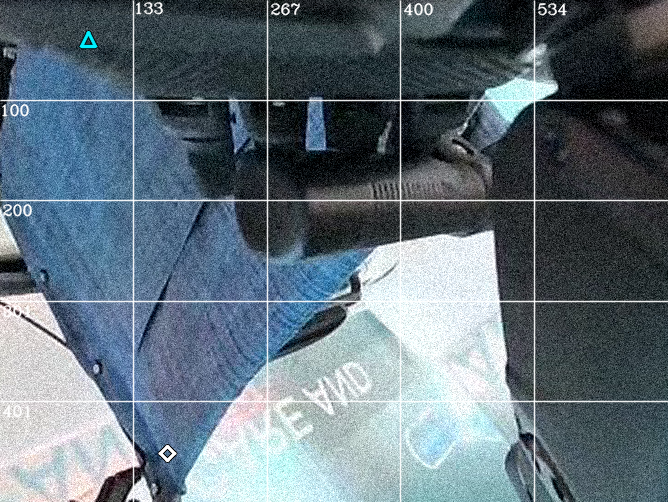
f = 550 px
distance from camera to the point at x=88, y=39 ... 6 cm.
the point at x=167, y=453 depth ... 45 cm.
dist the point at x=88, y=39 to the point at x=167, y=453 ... 44 cm.
